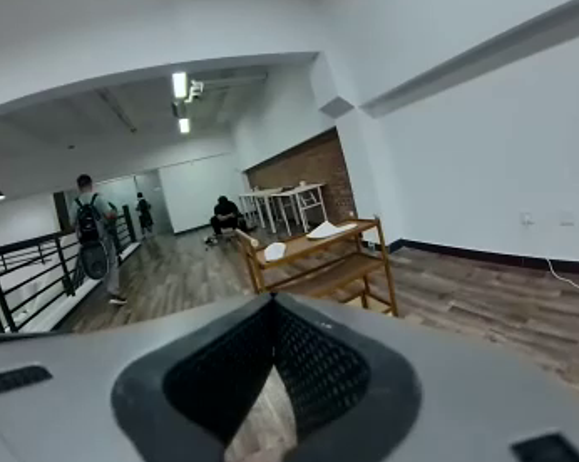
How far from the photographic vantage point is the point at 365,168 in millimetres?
2380

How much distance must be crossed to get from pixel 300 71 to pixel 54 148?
18.850ft

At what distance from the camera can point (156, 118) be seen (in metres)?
5.064

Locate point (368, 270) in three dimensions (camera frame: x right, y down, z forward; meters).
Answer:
(0.406, 0.209, 1.305)

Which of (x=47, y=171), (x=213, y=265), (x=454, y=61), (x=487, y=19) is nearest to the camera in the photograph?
(x=487, y=19)

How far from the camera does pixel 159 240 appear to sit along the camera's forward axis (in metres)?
5.715

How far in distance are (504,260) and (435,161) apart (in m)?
0.908

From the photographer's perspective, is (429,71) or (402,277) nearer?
(429,71)

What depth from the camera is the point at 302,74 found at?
112.91 inches

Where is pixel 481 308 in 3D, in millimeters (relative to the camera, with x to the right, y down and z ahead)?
(1109, 500, 1319)

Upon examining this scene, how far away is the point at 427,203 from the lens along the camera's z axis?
2.073 meters

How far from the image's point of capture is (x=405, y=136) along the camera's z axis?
78.71 inches

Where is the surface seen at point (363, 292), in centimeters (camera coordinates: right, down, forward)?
(47.5, 40.1, 163.7)

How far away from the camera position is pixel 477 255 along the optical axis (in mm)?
1776

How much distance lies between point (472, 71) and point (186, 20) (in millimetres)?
2268

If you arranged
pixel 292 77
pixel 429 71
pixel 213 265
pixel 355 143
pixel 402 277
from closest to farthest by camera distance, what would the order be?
pixel 429 71 → pixel 402 277 → pixel 355 143 → pixel 292 77 → pixel 213 265

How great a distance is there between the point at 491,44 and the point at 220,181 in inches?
225.52

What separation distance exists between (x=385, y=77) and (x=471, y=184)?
1.073 m

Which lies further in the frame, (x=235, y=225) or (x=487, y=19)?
(x=235, y=225)

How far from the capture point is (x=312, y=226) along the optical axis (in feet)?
14.403

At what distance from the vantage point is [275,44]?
74.31 inches

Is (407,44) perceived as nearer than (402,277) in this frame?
Yes

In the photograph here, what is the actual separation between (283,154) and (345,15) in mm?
2841
